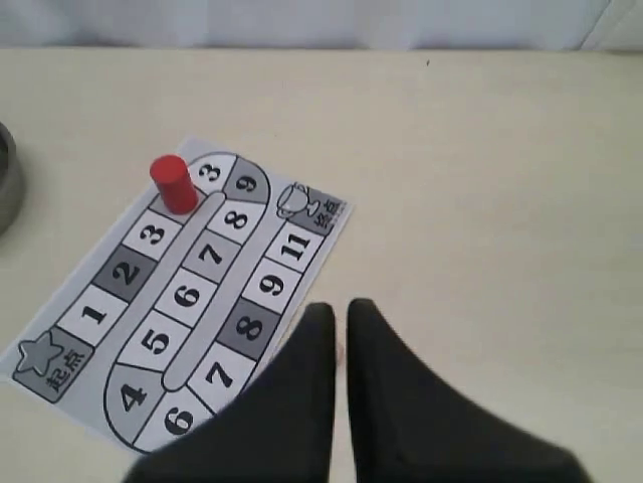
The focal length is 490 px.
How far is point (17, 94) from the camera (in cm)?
60.0
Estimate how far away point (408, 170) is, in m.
0.543
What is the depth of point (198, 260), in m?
0.486
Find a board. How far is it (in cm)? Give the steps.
Position in the image: (173, 314)
Opposite edges: (80, 422), (288, 180)
Size in pixels = √((288 − 80)² + (422 − 180)²) = 319 px
Real size ≈ 29.2 cm
Distance from the camera = focal length × real size ÷ size in pixels = 490 × 29.2 ÷ 319 = 44.9 cm
